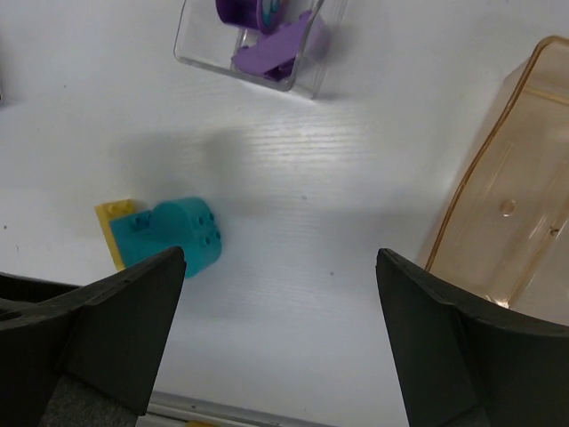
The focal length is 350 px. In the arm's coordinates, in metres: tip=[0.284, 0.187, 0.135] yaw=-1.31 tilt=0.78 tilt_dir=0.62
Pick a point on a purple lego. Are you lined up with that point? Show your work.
Purple lego: at (261, 15)
Where the gripper would land if lowered straight down: (338, 213)
Offset right in the picture ~ -0.043 m
Offset up in the picture ~ 0.129 m
Picture right, in the arm's axes = (cos(yaw), sin(yaw)) = (cos(-1.31), sin(-1.31)) = (0.258, -0.966)
Picture up, in the arm's axes = (-sin(yaw), cos(yaw)) = (0.966, 0.258)
Move = offset right * picture right + offset up * picture up = -0.043 * (0.258, -0.966) + 0.129 * (0.966, 0.258) = (0.114, 0.075) m
Target = tip + move = (0.284, 0.187) + (0.114, 0.075) = (0.398, 0.262) m
Length of the move = sqrt(0.114**2 + 0.075**2) = 0.136 m
Lined up (within 0.02 m)? 0.136 >= 0.02, so no
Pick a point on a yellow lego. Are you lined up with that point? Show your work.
Yellow lego: at (109, 211)
Where the gripper would land if lowered straight down: (338, 213)
Offset right in the picture ~ -0.190 m
Offset up in the picture ~ -0.004 m
Picture right, in the arm's axes = (cos(yaw), sin(yaw)) = (cos(-1.31), sin(-1.31)) = (0.258, -0.966)
Picture up, in the arm's axes = (-sin(yaw), cos(yaw)) = (0.966, 0.258)
Move = offset right * picture right + offset up * picture up = -0.190 * (0.258, -0.966) + (-0.004) * (0.966, 0.258) = (-0.053, 0.183) m
Target = tip + move = (0.284, 0.187) + (-0.053, 0.183) = (0.231, 0.370) m
Length of the move = sqrt((-0.053)**2 + 0.183**2) = 0.191 m
Lined up (within 0.02 m)? 0.191 >= 0.02, so no
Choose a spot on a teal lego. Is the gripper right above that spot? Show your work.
Teal lego: at (182, 222)
Where the gripper would land if lowered straight down: (338, 213)
Offset right in the picture ~ -0.113 m
Offset up in the picture ~ -0.008 m
Picture right, in the arm's axes = (cos(yaw), sin(yaw)) = (cos(-1.31), sin(-1.31)) = (0.258, -0.966)
Picture up, in the arm's axes = (-sin(yaw), cos(yaw)) = (0.966, 0.258)
Move = offset right * picture right + offset up * picture up = -0.113 * (0.258, -0.966) + (-0.008) * (0.966, 0.258) = (-0.037, 0.107) m
Target = tip + move = (0.284, 0.187) + (-0.037, 0.107) = (0.247, 0.294) m
Length of the move = sqrt((-0.037)**2 + 0.107**2) = 0.113 m
Lined up (within 0.02 m)? 0.113 >= 0.02, so no
